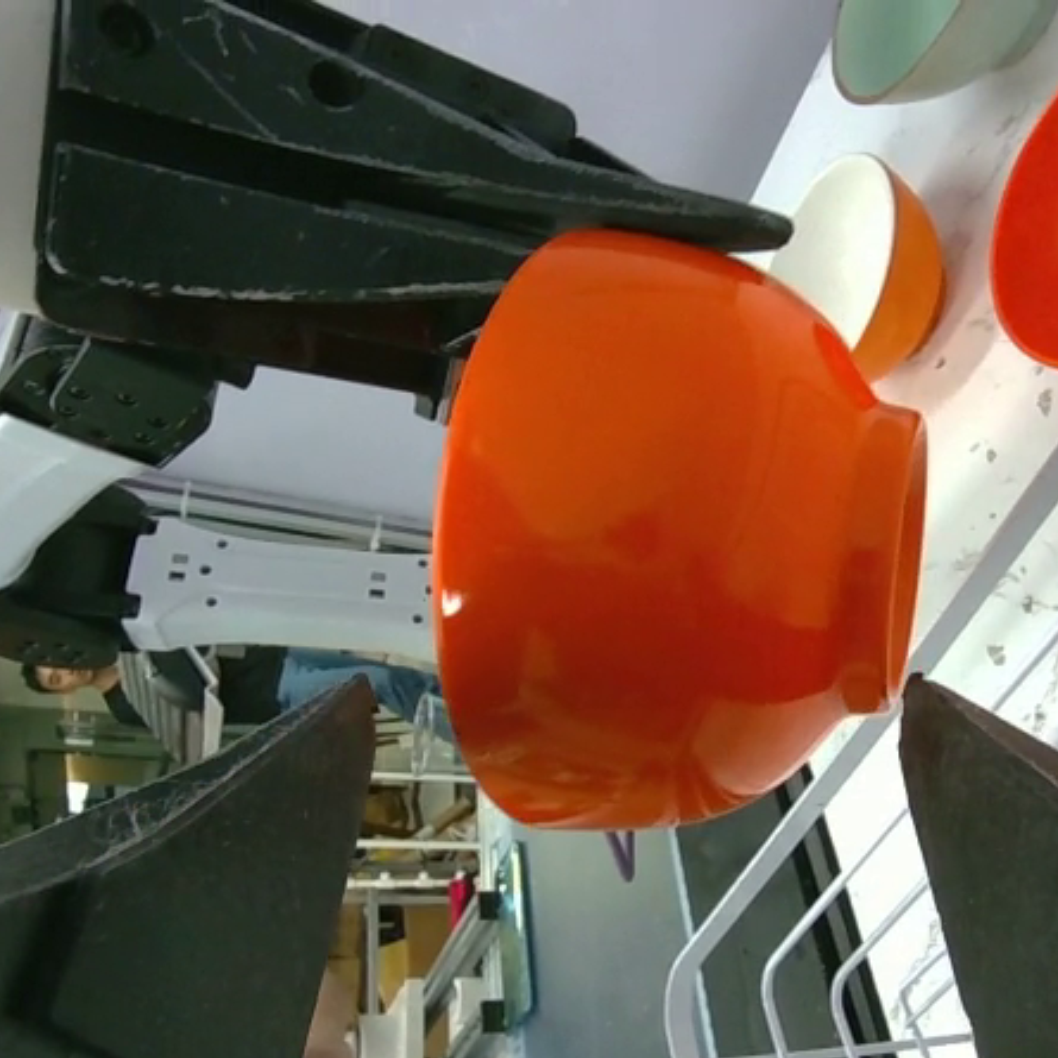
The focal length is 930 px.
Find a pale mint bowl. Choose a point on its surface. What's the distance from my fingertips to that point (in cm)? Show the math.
Where the fingertips would meet: at (635, 702), depth ≈ 14.9 cm
Pale mint bowl: at (876, 34), depth ≈ 44.9 cm
Ahead = object depth - fingertip depth = 44.9 - 14.9 = 30.0 cm
Right of the fingertips ≈ 11.3 cm
Down from the fingertips ≈ -28.3 cm
Total distance = sqrt(ahead^2 + right^2 + down^2) = sqrt(30.0^2 + 11.3^2 + (-28.3)^2) = 42.8 cm
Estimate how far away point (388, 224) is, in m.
0.162
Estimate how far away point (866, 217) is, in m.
0.461
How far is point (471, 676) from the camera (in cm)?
13.0
